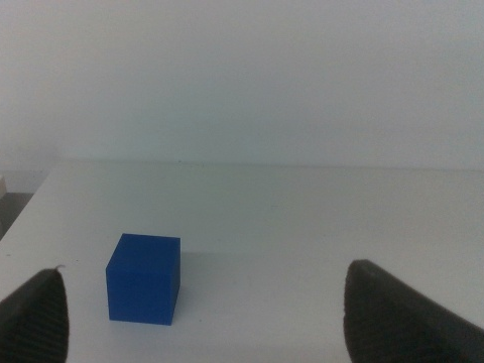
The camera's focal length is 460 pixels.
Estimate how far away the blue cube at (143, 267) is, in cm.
36.9
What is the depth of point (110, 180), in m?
0.595
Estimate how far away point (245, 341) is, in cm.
35.1
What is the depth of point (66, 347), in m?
0.117
